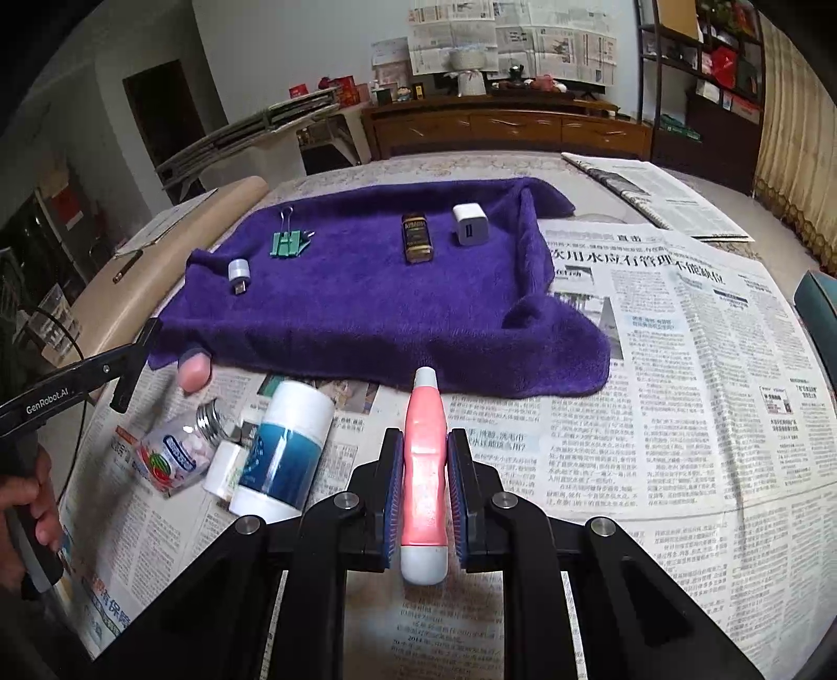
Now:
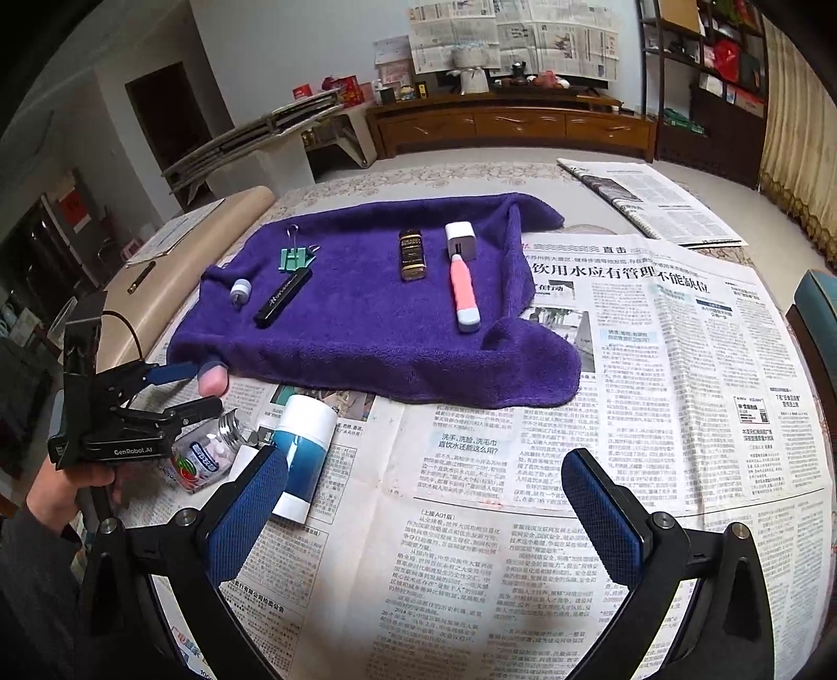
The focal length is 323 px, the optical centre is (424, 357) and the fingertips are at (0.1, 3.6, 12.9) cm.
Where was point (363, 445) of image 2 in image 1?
[365, 442]
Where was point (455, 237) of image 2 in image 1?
[466, 218]
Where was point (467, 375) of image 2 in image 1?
[490, 358]
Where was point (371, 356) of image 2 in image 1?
[376, 337]
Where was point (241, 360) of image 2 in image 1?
[225, 346]
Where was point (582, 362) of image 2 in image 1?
[610, 347]
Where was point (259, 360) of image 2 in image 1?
[246, 345]
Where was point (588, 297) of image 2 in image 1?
[608, 284]
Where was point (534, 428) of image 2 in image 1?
[564, 420]
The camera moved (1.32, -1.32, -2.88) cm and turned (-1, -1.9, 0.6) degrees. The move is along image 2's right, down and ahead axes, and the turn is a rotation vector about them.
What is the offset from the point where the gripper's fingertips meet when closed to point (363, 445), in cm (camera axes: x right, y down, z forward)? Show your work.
Same point in image 1: (365, 442)
Lens distortion: small
Without the rotation = (365, 442) rotated by (1, 1.9, -0.6) degrees = (377, 436)
Parallax in x = 377 - 363 = 14 px
Pixels from centre = 377 - 424 = -47 px
Depth = (focal length × move right - pixels from centre × move ahead) / parallax = (323 × 1.32 - (-47) × (-2.88)) / 14 = (426.36 - 135.36) / 14 = 291 / 14 = 20.8 cm
Right of the camera ≈ -4.1 cm
Down from the camera ≈ 5.9 cm
From the fingertips = (right, down, depth) - fingertips = (-4.1, 5.9, 20.8) - (0.1, 3.6, 12.9) = (-4.2, 2.3, 7.9) cm
Between the fingers? no
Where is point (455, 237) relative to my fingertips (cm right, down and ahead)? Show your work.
Same point in image 1: (466, 218)
Lens distortion: too large to triangulate
Depth by eye ≈ 26.9 cm
Right of the camera ≈ 2.7 cm
Down from the camera ≈ -10.6 cm
From the fingertips = (right, down, depth) - fingertips = (2.7, -10.6, 26.9) - (0.1, 3.6, 12.9) = (2.6, -14.2, 14.0) cm
Between the fingers? no
